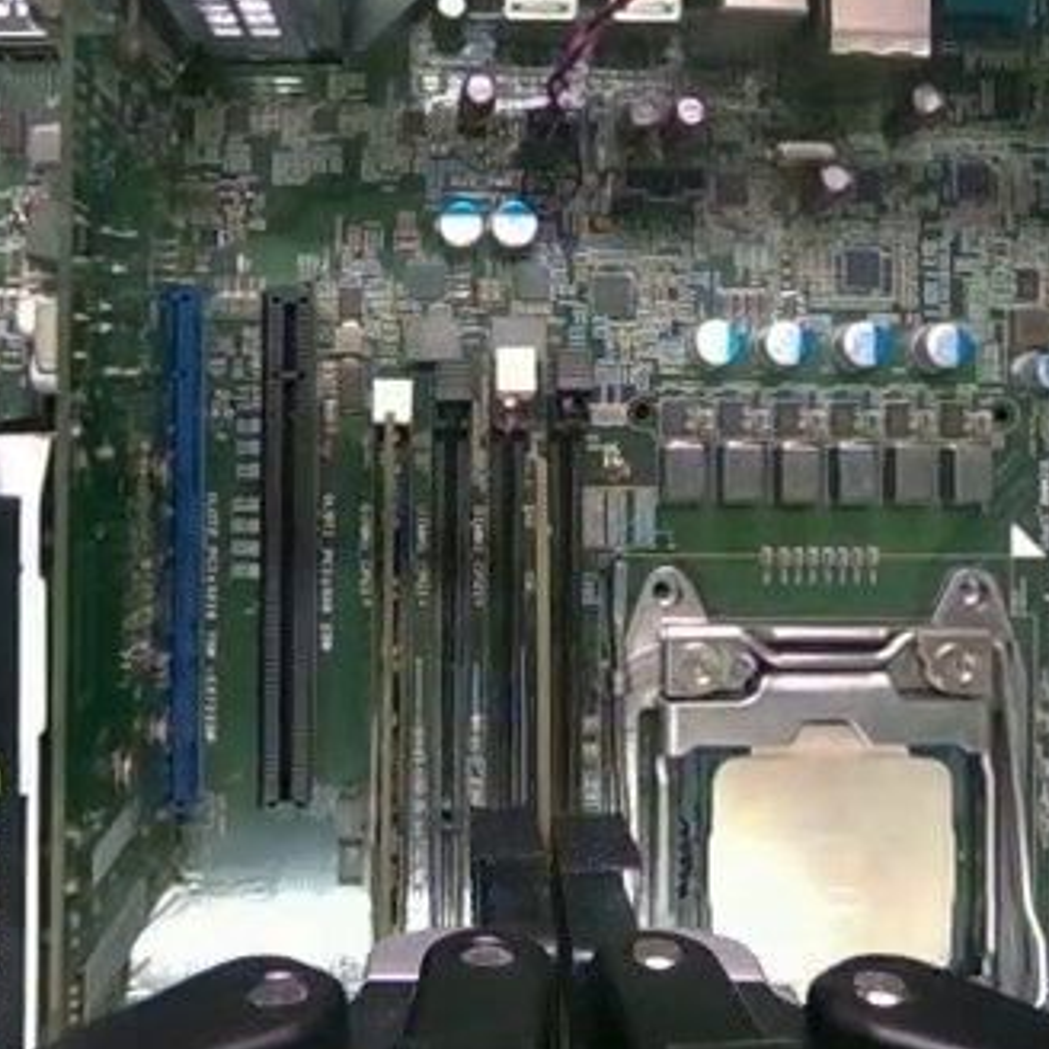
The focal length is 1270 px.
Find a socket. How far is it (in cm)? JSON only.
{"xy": [829, 829], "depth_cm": 22.2}
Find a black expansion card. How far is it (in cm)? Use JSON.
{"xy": [1, 778], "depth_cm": 15.7}
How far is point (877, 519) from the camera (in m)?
0.231
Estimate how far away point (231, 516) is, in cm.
22.8
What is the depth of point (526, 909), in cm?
13.2
